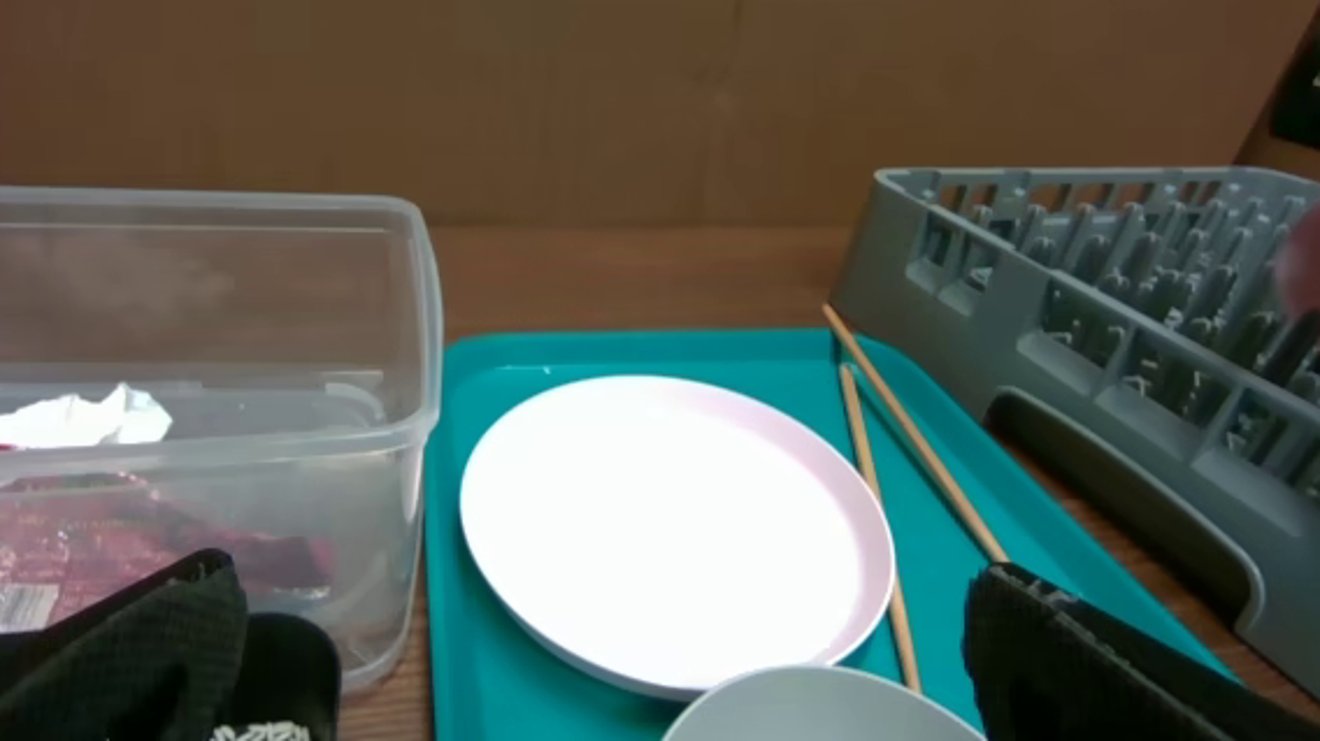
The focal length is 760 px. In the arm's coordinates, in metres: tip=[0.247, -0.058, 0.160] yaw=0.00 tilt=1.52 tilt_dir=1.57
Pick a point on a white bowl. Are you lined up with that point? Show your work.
White bowl: at (800, 702)
Spot straight below the gripper: below the image
Offset right in the image ≈ 0.076 m
Offset up in the image ≈ 0.077 m
Image right, in the arm's axes = (cos(yaw), sin(yaw)) = (cos(0.00), sin(0.00)) = (1.000, 0.000)
Image up, in the arm's axes = (-sin(yaw), cos(yaw)) = (0.000, 1.000)
Move = offset right * image right + offset up * image up = 0.076 * (1.000, 0.000) + 0.077 * (0.000, 1.000) = (0.076, 0.077) m
Target = tip + move = (0.247, -0.058) + (0.076, 0.077) = (0.323, 0.019) m
Length of the move = sqrt(0.076^2 + 0.077^2) = 0.108 m
Lined up (within 0.02 m)? 0.108 >= 0.02, so no
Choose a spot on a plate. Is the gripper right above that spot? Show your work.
Plate: at (677, 530)
Spot straight below the gripper: below the image
Offset right in the image ≈ 0.052 m
Offset up in the image ≈ 0.183 m
Image right, in the arm's axes = (cos(yaw), sin(yaw)) = (cos(0.00), sin(0.00)) = (1.000, 0.000)
Image up, in the arm's axes = (-sin(yaw), cos(yaw)) = (0.000, 1.000)
Move = offset right * image right + offset up * image up = 0.052 * (1.000, 0.000) + 0.183 * (0.000, 1.000) = (0.052, 0.183) m
Target = tip + move = (0.247, -0.058) + (0.052, 0.183) = (0.299, 0.125) m
Length of the move = sqrt(0.052^2 + 0.183^2) = 0.190 m
Lined up (within 0.02 m)? 0.190 >= 0.02, so no
